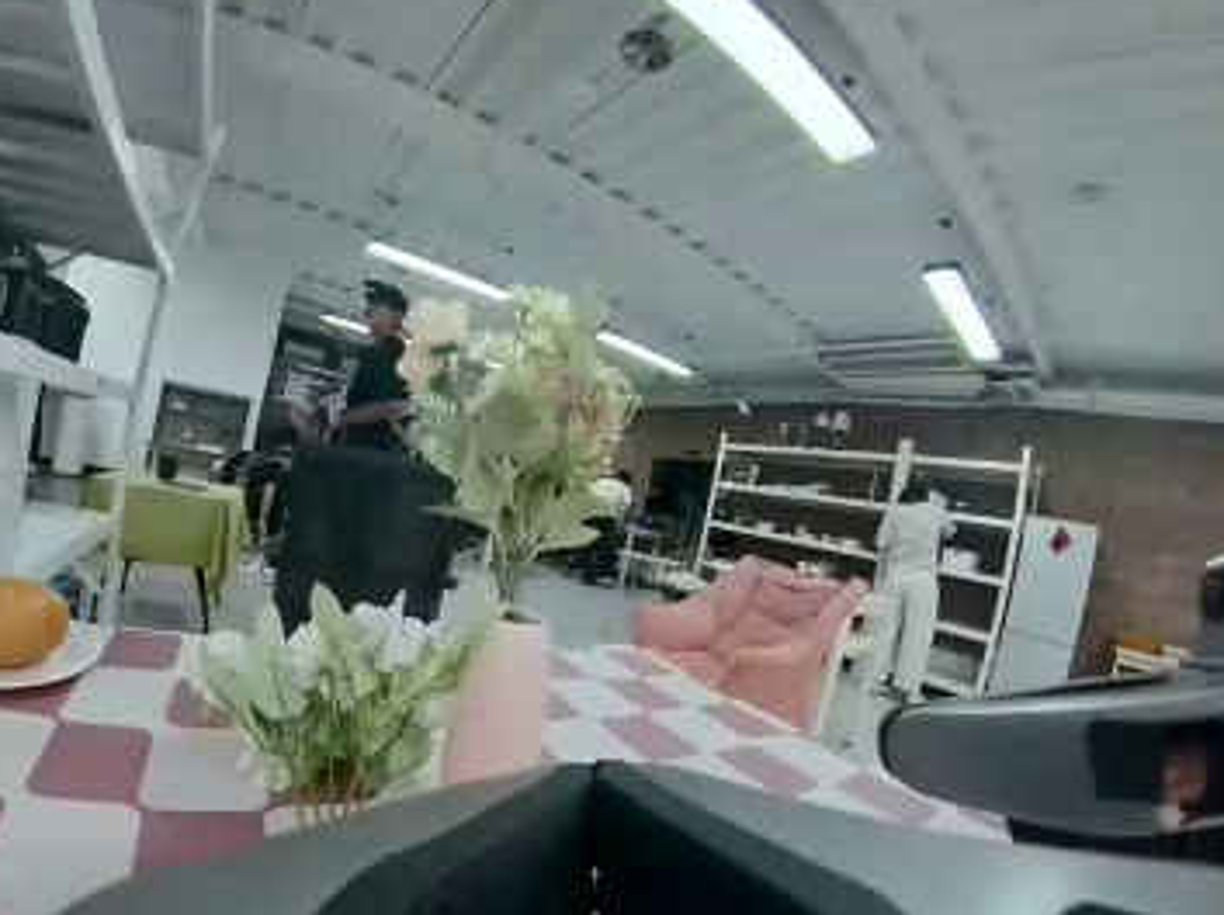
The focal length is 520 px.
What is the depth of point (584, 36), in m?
1.752
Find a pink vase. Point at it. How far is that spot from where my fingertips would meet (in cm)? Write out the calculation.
Where the fingertips would meet: pixel (622, 753), depth ≈ 11.0 cm
Pink vase: pixel (497, 698), depth ≈ 27.7 cm
Forward = object depth − fingertip depth = 27.7 − 11.0 = 16.7 cm
Right of the fingertips ≈ -5.7 cm
Down from the fingertips ≈ 4.9 cm
Total distance = √(forward² + right² + down²) = √(16.7² + (-5.7)² + 4.9²) = 18.3 cm
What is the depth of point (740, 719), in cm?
53.8
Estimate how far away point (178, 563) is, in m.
1.921
